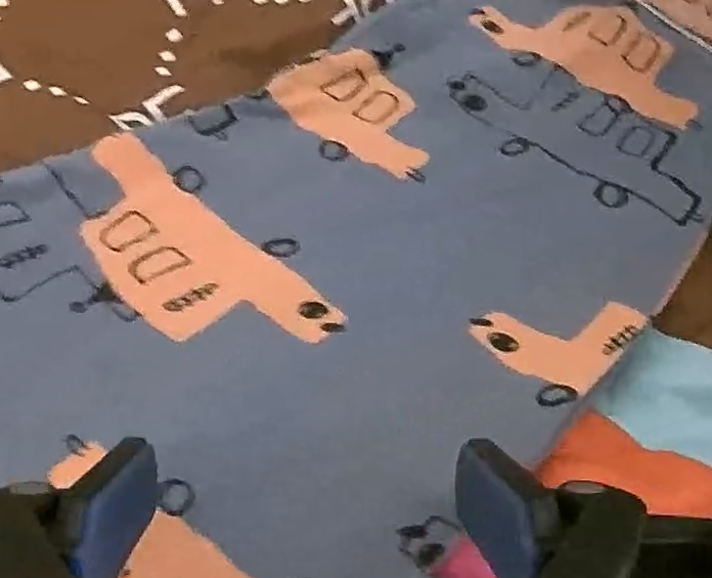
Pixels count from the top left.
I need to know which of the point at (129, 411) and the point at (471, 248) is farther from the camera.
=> It's the point at (471, 248).
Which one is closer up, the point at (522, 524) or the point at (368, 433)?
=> The point at (522, 524) is closer.
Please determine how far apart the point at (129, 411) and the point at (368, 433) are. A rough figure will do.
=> About 0.06 meters apart.
